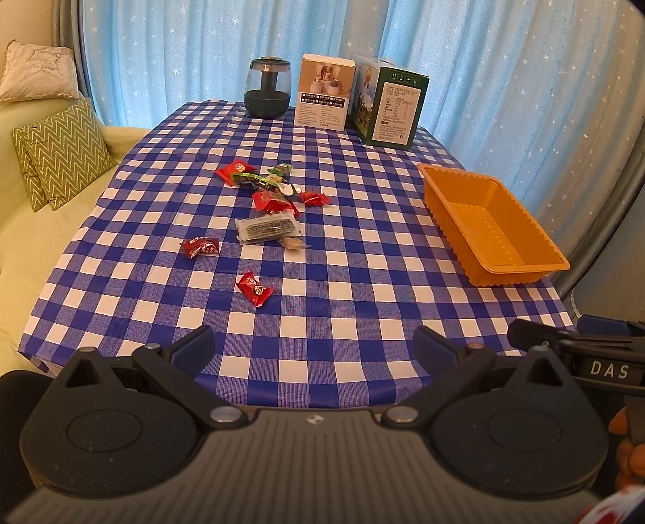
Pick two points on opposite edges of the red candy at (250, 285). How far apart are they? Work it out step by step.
Real size ≈ 3.8 cm
Endpoints: (240, 277), (266, 300)
Apparent size = sqrt((266 - 240)^2 + (300 - 277)^2) = 35 px
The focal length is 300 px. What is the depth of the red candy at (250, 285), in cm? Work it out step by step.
Distance = focal length * real size / apparent size = 300 * 3.8 / 35 = 32.6 cm
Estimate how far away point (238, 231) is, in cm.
39.1
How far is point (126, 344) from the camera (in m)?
0.265
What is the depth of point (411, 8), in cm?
69.3
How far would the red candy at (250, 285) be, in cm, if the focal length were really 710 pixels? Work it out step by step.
Distance = focal length * real size / apparent size = 710 * 3.8 / 35 = 77.1 cm
